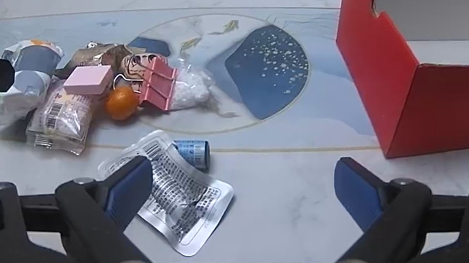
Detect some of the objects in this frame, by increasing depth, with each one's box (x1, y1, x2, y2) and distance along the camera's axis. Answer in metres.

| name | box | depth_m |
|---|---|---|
| clear plastic snack package | [98, 130, 234, 256] | 0.281 |
| blue can | [174, 140, 210, 171] | 0.316 |
| clear plastic snack package | [27, 78, 99, 156] | 0.328 |
| pink eraser | [64, 65, 112, 95] | 0.355 |
| orange fruit | [105, 86, 139, 121] | 0.363 |
| pink binder clip | [140, 57, 176, 111] | 0.384 |

